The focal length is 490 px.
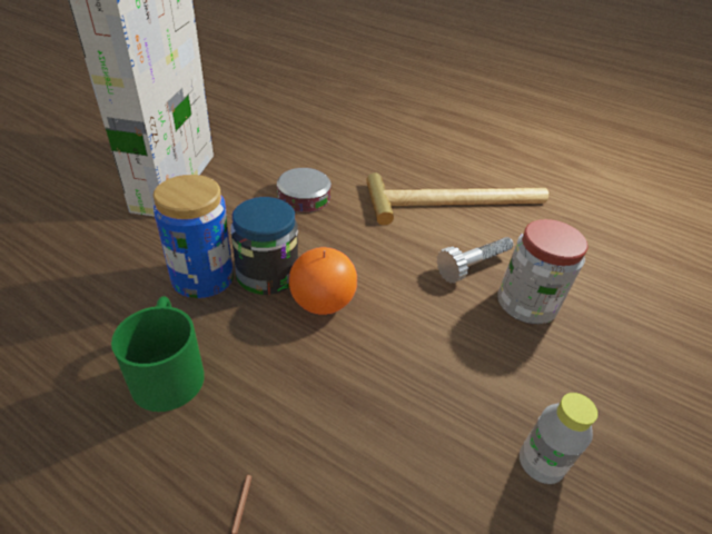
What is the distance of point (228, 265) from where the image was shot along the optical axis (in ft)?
2.006

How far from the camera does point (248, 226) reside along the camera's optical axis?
56.5cm

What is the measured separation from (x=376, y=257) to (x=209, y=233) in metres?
0.246

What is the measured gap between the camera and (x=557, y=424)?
429 mm

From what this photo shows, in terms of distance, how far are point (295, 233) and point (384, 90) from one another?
0.682 m

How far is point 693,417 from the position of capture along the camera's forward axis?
539 millimetres

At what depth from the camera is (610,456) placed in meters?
0.497

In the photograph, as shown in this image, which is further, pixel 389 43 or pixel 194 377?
pixel 389 43

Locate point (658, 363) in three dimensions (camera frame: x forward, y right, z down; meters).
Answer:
(0.594, 0.368, 0.117)

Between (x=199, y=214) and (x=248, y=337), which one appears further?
(x=248, y=337)

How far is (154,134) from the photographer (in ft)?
2.145

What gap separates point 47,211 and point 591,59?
144.7 cm

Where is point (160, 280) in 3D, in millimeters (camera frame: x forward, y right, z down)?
(633, -254, 18)

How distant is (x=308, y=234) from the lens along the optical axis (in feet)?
2.388

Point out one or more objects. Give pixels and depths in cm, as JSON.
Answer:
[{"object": "jar", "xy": [194, 235], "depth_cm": 54.3}, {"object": "bottle", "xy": [559, 438], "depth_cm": 42.8}, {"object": "bolt", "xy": [458, 263], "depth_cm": 64.1}]

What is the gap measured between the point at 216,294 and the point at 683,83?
4.579 feet

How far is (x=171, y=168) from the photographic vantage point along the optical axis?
0.720m

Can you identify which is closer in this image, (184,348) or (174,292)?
(184,348)
